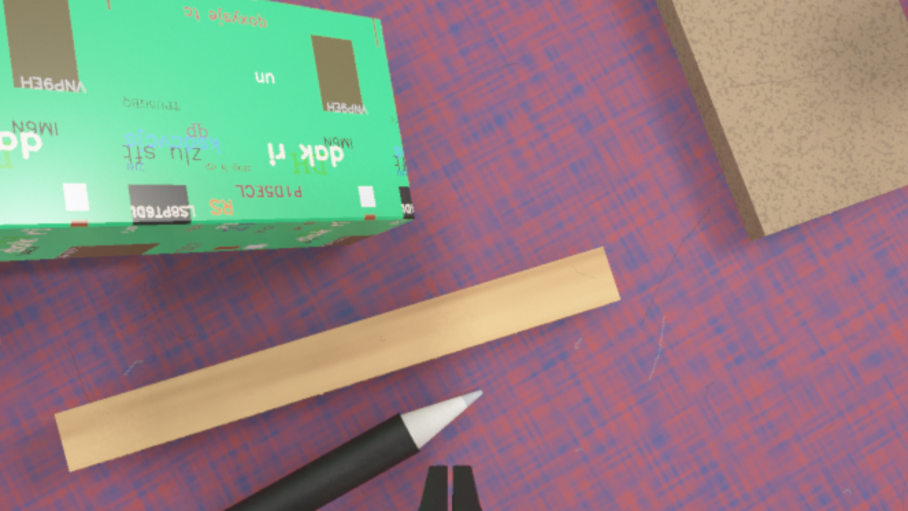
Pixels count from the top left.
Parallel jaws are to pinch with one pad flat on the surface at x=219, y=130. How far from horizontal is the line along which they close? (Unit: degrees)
52
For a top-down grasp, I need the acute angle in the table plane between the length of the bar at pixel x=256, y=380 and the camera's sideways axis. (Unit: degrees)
17
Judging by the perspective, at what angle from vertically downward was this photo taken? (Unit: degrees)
9
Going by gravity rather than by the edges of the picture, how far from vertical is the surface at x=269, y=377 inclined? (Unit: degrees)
90
